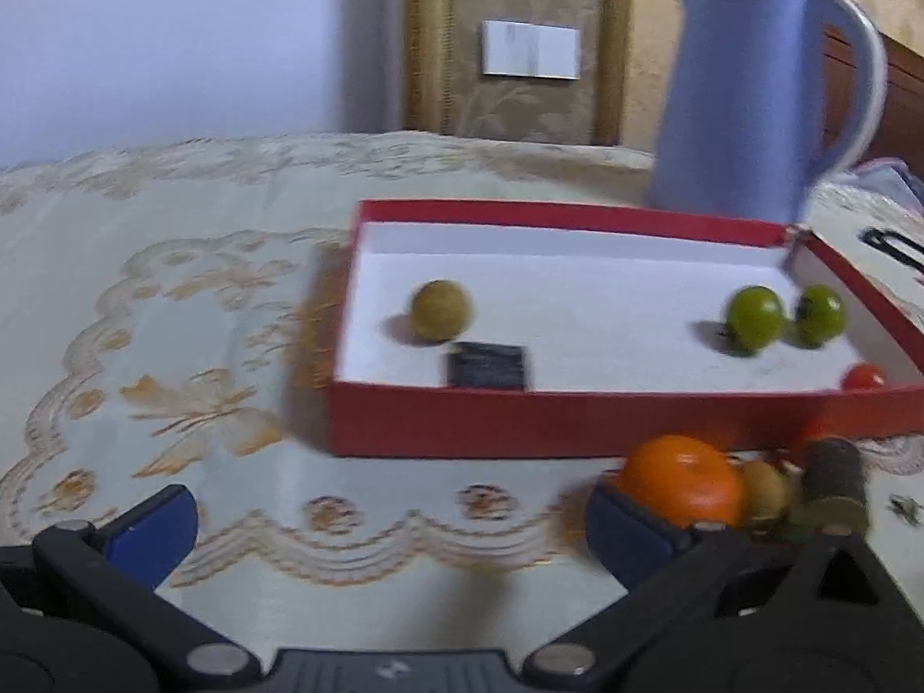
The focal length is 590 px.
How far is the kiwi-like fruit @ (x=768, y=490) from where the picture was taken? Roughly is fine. About 6 in.
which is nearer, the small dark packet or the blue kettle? The small dark packet.
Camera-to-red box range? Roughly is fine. About 8 in.
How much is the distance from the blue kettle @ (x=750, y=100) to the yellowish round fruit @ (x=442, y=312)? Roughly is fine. About 13 in.
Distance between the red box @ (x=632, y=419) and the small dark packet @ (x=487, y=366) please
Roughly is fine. About 2 in.
